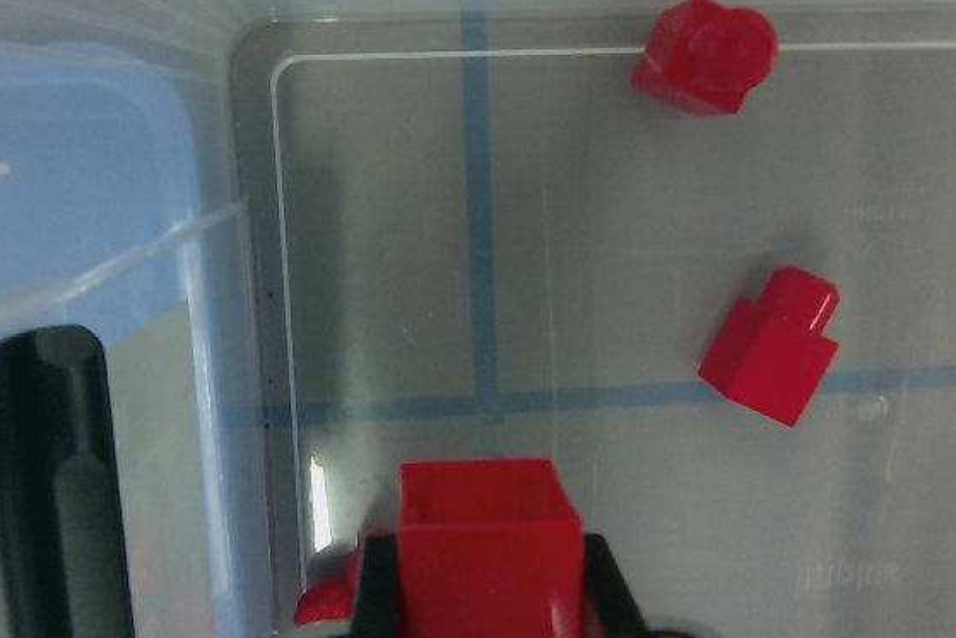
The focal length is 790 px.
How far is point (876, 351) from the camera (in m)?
0.327
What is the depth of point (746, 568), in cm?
34.8
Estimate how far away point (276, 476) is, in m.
0.329
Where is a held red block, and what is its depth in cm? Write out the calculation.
Pixel: (491, 577)
Edges: (399, 581), (584, 581)
Apparent size = 584 - 399 = 185 px
Actual size ≈ 3.1 cm
Distance = focal length * actual size / apparent size = 790 * 3.1 / 185 = 13.2 cm
